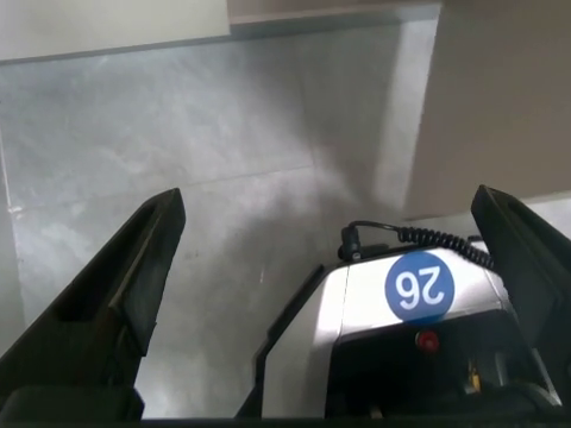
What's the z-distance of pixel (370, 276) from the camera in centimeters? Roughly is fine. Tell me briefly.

The estimated depth of pixel (370, 276) from the camera is 50 cm.

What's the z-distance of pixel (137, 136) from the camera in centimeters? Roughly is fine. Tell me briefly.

The estimated depth of pixel (137, 136) from the camera is 71 cm.

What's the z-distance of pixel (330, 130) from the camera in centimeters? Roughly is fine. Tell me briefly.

The estimated depth of pixel (330, 130) from the camera is 75 cm.

